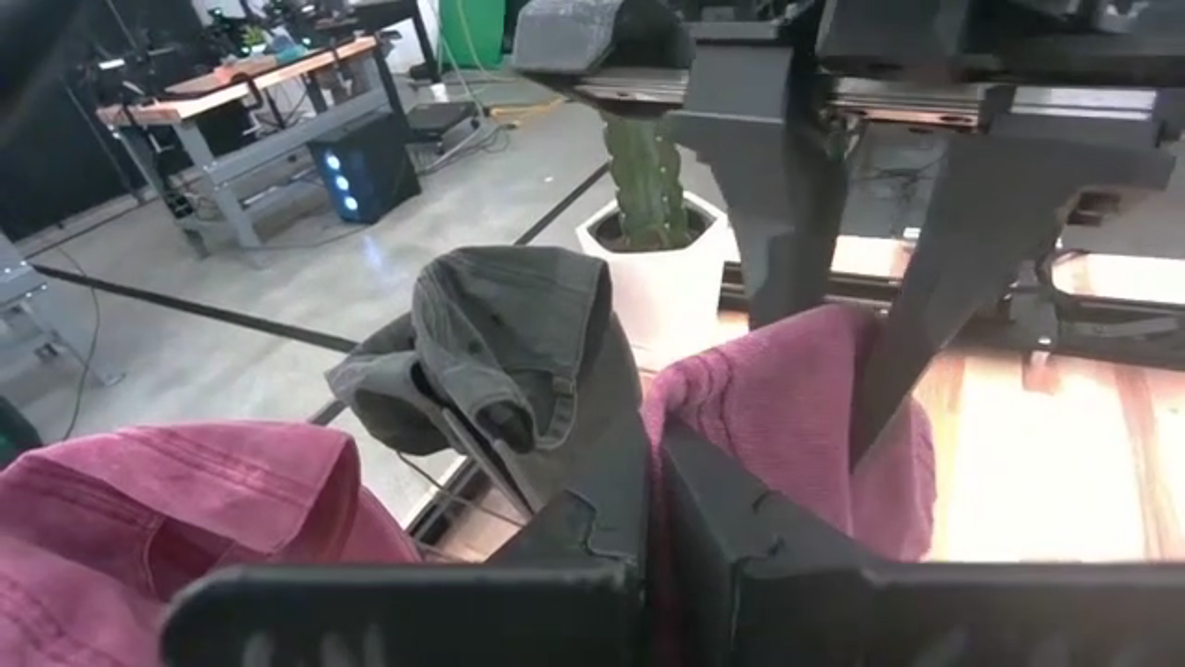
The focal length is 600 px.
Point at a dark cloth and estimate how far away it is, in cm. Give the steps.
Location: (504, 352)
Endpoints: (419, 455), (603, 262)
Apparent size = √((603 - 419)² + (455 - 262)²) = 267 px
Physical size ≈ 19.3 cm
Depth = focal length × physical size / apparent size = 600 × 19.3 / 267 = 43.4 cm
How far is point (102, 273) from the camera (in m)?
3.478
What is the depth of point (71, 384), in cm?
254.4
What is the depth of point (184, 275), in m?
3.281
